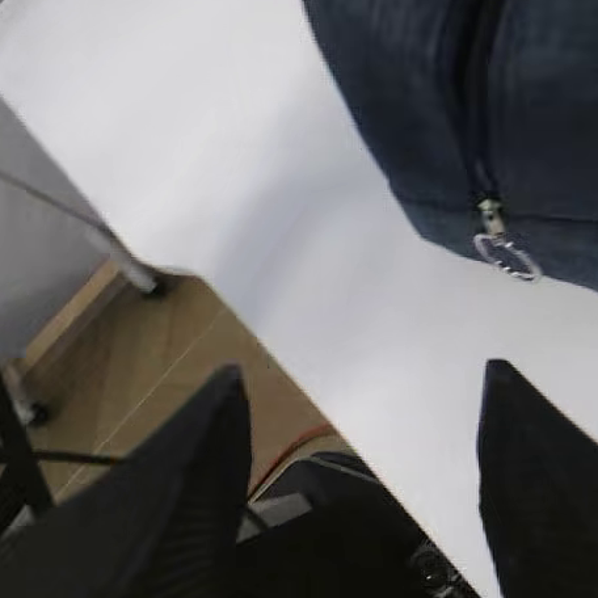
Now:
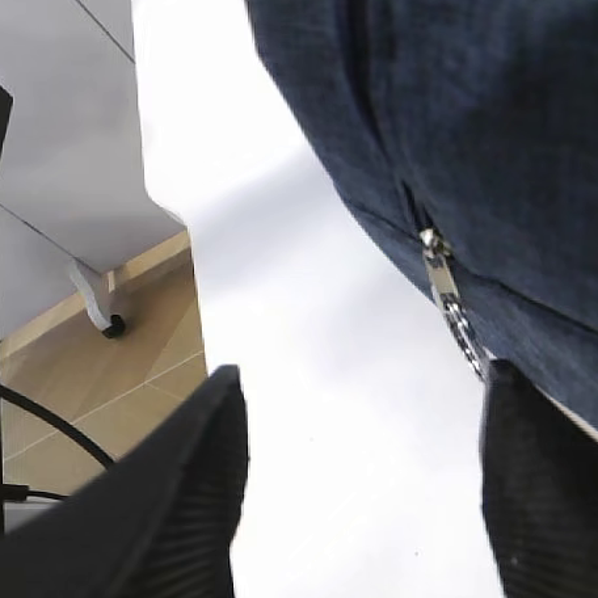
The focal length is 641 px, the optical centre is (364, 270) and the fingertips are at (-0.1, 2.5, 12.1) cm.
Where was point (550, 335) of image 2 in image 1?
[565, 235]
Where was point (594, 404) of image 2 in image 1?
[591, 266]
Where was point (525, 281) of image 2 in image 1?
[554, 208]
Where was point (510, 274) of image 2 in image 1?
[546, 208]
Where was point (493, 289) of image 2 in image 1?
[531, 220]
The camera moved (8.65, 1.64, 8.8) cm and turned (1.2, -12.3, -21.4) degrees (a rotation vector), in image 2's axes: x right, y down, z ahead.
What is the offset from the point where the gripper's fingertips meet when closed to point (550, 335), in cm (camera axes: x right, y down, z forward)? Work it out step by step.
Match in image 1: (565, 235)
Lens distortion: small
Without the rotation = (565, 235) rotated by (-1.2, 12.3, 21.4) degrees = (723, 356)
Shift in x = 723 - 550 = 173 px
Pixels from centre = 723 - 364 = 359 px
Depth = (focal length * move right - pixels from centre * move ahead) / shift = (641 * 8.65 - 359 * 8.8) / 173 = (5544.65 - 3159.2) / 173 = 2385.45 / 173 = 13.8 cm
Right of the camera = (x - centre x) * depth / focal length = (550 - 364) * 13.8 / 641 = 4.0 cm
Down from the camera = (y - centre y) * depth / focal length = (335 - 270) * 13.8 / 641 = 1.4 cm
From the fingertips = (right, down, depth) - fingertips = (4.0, 1.4, 13.8) - (-0.1, 2.5, 12.1) = (4.1, -1.1, 1.7) cm
Between the fingers? no
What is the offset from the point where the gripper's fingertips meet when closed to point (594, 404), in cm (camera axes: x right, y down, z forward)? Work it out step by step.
Match in image 1: (591, 266)
Lens distortion: small
Without the rotation = (591, 266) rotated by (-1.2, 12.3, 21.4) degrees = (739, 399)
Shift in x = 739 - 594 = 145 px
Pixels from centre = 739 - 364 = 375 px
Depth = (focal length * move right - pixels from centre * move ahead) / shift = (641 * 8.65 - 375 * 8.8) / 145 = (5544.65 - 3300) / 145 = 2244.65 / 145 = 15.5 cm
Right of the camera = (x - centre x) * depth / focal length = (594 - 364) * 15.5 / 641 = 5.6 cm
Down from the camera = (y - centre y) * depth / focal length = (404 - 270) * 15.5 / 641 = 3.2 cm
From the fingertips = (right, down, depth) - fingertips = (5.6, 3.2, 15.5) - (-0.1, 2.5, 12.1) = (5.7, 0.7, 3.4) cm
Between the fingers? no
